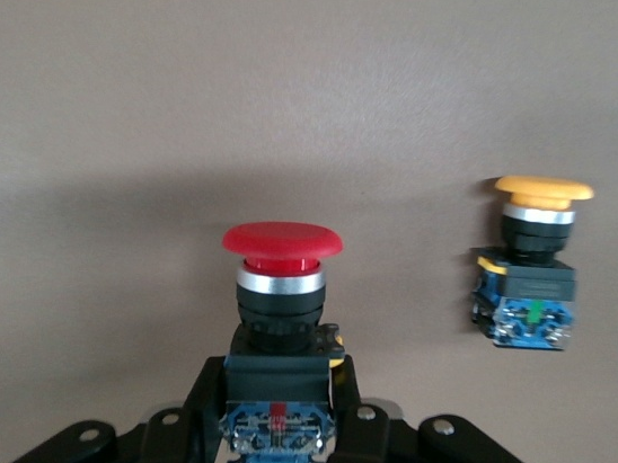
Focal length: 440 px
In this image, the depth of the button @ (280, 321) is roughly 13.6 cm.
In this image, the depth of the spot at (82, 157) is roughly 20.3 cm.
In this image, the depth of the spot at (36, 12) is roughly 19.1 cm.
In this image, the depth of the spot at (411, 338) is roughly 22.4 cm.
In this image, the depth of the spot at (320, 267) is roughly 14.1 cm.
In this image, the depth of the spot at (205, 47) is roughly 19.6 cm.
